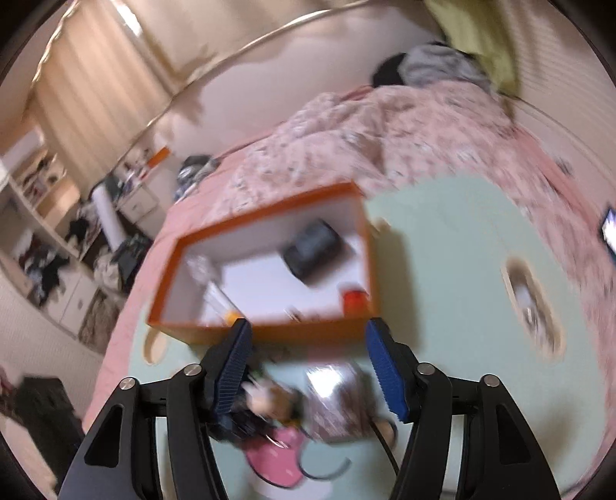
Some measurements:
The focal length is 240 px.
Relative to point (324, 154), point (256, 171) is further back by 305 mm.
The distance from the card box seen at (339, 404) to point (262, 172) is 747 mm.
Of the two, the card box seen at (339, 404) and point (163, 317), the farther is point (163, 317).
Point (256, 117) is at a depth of 1225 mm.
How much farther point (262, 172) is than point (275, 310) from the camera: 514 mm.
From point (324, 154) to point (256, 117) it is 997 mm.
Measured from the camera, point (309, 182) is 554 mm away.
